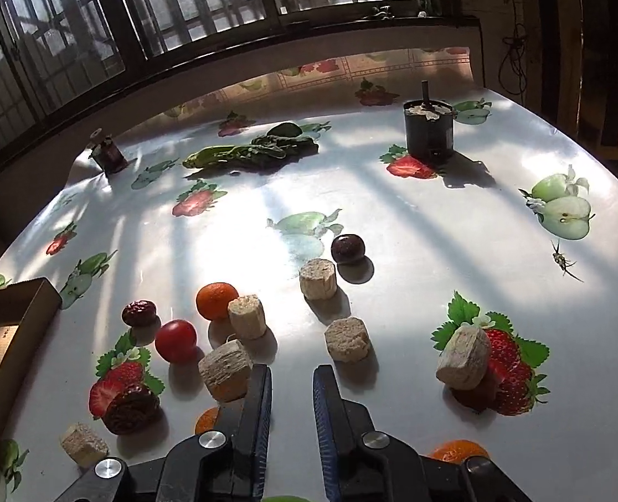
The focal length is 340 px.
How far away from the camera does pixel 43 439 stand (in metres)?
0.183

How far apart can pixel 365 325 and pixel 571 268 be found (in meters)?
0.178

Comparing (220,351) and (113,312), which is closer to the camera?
(220,351)

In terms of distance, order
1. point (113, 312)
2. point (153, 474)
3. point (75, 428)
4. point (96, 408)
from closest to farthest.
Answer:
1. point (153, 474)
2. point (75, 428)
3. point (96, 408)
4. point (113, 312)

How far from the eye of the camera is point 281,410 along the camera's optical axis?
0.609ft

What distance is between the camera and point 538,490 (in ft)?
0.369

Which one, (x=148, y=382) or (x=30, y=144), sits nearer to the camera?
(x=148, y=382)

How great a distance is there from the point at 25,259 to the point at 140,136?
0.370 m

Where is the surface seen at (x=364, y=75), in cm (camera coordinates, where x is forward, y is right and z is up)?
(57.0, 10.7, 32.9)

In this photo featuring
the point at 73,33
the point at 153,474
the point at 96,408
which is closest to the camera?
the point at 153,474

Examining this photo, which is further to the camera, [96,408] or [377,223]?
[377,223]

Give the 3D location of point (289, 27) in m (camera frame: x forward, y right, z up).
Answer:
(1.045, -0.055, 0.821)

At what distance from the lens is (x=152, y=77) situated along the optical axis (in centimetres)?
111.5

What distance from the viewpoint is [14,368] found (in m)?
0.226

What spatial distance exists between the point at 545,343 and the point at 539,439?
6.5cm

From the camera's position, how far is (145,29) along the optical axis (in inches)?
43.50

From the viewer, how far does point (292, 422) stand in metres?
0.178

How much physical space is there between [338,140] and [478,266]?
28.5cm

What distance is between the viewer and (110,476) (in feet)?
0.174

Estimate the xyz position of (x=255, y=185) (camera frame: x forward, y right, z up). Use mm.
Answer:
(401, -63, 80)

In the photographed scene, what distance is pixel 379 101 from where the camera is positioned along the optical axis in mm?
551

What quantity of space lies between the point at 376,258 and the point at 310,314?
7.2 centimetres

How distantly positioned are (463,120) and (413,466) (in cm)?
48.7
